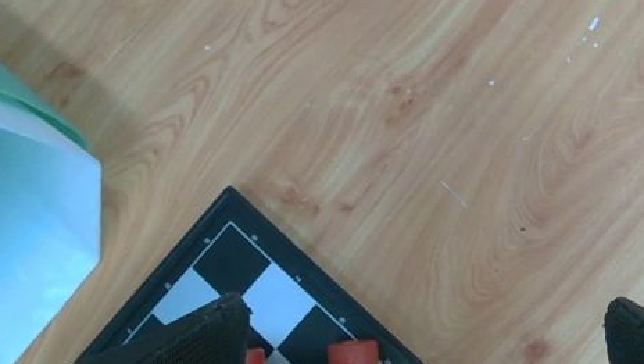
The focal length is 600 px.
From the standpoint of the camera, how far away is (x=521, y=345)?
1.072ft

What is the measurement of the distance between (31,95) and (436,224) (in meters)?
0.233

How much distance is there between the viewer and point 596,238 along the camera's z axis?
324 millimetres

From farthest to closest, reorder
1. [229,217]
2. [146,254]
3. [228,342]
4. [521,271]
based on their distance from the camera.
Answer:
[146,254], [229,217], [521,271], [228,342]

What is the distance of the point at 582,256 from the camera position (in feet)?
1.066

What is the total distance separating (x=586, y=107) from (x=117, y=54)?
0.302 m

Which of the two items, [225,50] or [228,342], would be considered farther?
[225,50]

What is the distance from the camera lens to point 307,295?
1.134ft

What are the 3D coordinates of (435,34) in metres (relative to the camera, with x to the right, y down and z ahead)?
(0.070, -0.091, 0.370)

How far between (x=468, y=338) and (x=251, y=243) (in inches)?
5.43

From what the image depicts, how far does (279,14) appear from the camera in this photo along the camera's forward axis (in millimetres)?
399

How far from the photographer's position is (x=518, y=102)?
1.145 ft

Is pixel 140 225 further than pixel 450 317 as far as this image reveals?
Yes

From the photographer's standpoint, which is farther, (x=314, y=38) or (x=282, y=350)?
(x=314, y=38)

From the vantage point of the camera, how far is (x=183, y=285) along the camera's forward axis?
367 millimetres

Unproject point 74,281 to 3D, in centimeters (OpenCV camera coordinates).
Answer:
(-15.5, 6.4, 40.8)

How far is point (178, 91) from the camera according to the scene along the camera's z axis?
0.410 metres

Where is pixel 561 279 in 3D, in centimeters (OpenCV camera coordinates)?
(13.8, 5.6, 32.6)

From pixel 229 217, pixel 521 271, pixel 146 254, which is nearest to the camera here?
pixel 521 271

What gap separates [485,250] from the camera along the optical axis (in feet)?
1.119

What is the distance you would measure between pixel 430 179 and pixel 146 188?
18.2 cm

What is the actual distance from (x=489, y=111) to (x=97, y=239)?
253 mm

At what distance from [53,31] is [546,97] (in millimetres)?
326
